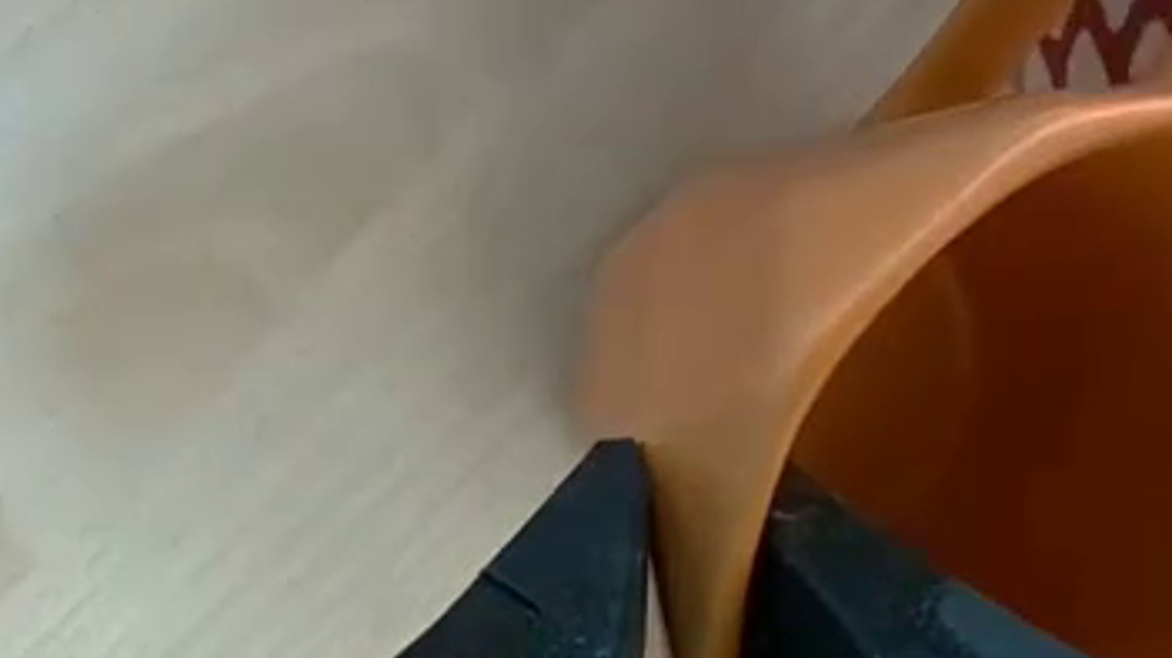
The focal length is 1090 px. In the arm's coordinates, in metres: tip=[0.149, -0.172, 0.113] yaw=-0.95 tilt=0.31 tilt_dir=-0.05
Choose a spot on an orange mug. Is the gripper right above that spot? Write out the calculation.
Orange mug: pixel (1143, 389)
Going straight down, the gripper lands at: (586, 383)
Offset right in the image ≈ 0.065 m
Offset up in the image ≈ 0.006 m
Image right, in the arm's axes = (cos(yaw), sin(yaw)) = (cos(-0.95), sin(-0.95)) = (0.582, -0.813)
Image up, in the arm's axes = (-sin(yaw), cos(yaw)) = (0.813, 0.582)
Move = offset right × image right + offset up × image up = 0.065 × (0.582, -0.813) + 0.006 × (0.813, 0.582) = (0.043, -0.049) m
Goal = tip + move = (0.149, -0.172) + (0.043, -0.049) = (0.192, -0.221) m
Length of the move = √(0.043² + (-0.049)²) = 0.065 m
Lined up (within 0.02 m)? 0.065 ≥ 0.02, so no
